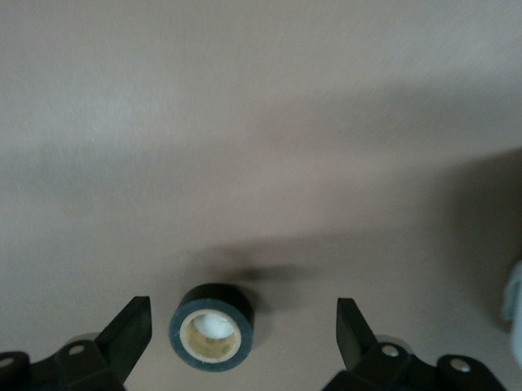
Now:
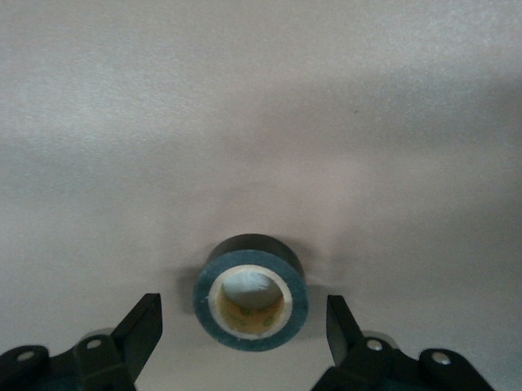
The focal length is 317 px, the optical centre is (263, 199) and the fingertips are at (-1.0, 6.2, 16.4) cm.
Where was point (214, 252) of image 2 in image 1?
[185, 297]
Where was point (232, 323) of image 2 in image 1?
[199, 350]
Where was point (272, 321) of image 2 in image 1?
[228, 349]
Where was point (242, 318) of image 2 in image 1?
[207, 346]
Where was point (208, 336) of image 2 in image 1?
[182, 359]
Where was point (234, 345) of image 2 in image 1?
[199, 367]
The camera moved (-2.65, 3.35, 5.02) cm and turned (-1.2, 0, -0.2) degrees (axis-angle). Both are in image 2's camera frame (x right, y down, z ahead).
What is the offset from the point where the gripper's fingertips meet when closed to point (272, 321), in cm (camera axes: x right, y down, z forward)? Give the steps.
Match in image 1: (228, 349)
Lens distortion: small
With the camera's turn undone = (228, 349) rotated by (1.2, 0, 0.2) degrees = (228, 341)
Shift in x = 228 - 272 = -44 px
Pixels from centre = 228 - 263 = -35 px
Depth = (focal length * move right - pixels from centre * move ahead) / shift = (317 * (-2.65) - (-35) * 5.02) / (-44) = (-840.05 - (-175.7)) / (-44) = -664.35 / (-44) = 15.1 cm
Right of the camera = (x - centre x) * depth / focal length = (272 - 263) * 15.1 / 317 = 0.4 cm
Down from the camera = (y - centre y) * depth / focal length = (321 - 199) * 15.1 / 317 = 5.8 cm
From the fingertips = (right, down, depth) - fingertips = (0.4, 5.8, 15.1) - (-1.0, 6.2, 16.4) = (1.4, -0.4, -1.3) cm
Between the fingers? yes
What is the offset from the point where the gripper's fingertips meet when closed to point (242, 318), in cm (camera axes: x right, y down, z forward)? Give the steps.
Match in image 1: (207, 346)
Lens distortion: small
With the camera's turn undone = (207, 346) rotated by (1.2, 0, 0.2) degrees = (207, 338)
Shift in x = 207 - 242 = -35 px
Pixels from centre = 207 - 263 = -56 px
Depth = (focal length * move right - pixels from centre * move ahead) / shift = (317 * (-2.65) - (-56) * 5.02) / (-35) = (-840.05 - (-281.12)) / (-35) = -558.93 / (-35) = 16.0 cm
Right of the camera = (x - centre x) * depth / focal length = (242 - 263) * 16.0 / 317 = -1.1 cm
Down from the camera = (y - centre y) * depth / focal length = (318 - 199) * 16.0 / 317 = 6.0 cm
From the fingertips = (right, down, depth) - fingertips = (-1.1, 6.0, 16.0) - (-1.0, 6.2, 16.4) = (-0.1, -0.2, -0.4) cm
Between the fingers? yes
